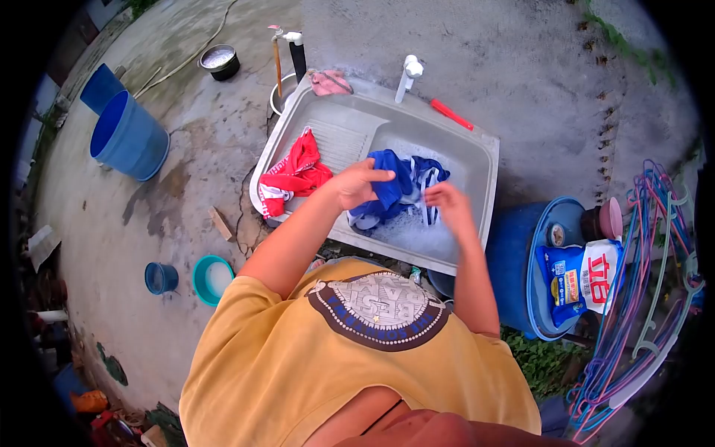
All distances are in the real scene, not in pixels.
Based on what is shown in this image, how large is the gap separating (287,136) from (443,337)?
2.289 feet

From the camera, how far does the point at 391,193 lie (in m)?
0.46

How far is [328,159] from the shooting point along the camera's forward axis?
2.387ft

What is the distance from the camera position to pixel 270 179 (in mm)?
595

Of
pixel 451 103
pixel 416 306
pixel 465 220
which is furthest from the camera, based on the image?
pixel 451 103

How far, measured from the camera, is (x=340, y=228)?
67.0cm

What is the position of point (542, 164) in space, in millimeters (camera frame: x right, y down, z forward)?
(804, -239, 759)

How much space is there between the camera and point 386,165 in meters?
0.46

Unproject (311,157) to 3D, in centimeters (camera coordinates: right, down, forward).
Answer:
(-15.4, -19.1, 68.5)

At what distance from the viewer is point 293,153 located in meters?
0.68

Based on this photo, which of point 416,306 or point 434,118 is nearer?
point 416,306

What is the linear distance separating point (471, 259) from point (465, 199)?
117mm

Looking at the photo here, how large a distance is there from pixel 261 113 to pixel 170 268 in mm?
1364

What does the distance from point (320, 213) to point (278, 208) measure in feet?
0.86

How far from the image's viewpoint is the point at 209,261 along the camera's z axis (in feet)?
4.14

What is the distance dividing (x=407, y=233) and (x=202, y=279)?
135.0 cm

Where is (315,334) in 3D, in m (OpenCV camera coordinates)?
(-0.048, 0.122, 0.217)

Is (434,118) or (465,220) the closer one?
(465,220)

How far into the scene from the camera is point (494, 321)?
37.0 centimetres

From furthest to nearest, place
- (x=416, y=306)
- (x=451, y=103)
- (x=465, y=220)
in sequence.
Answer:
(x=451, y=103) → (x=465, y=220) → (x=416, y=306)

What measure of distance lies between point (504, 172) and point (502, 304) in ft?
1.95

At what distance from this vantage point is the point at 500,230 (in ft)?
2.52
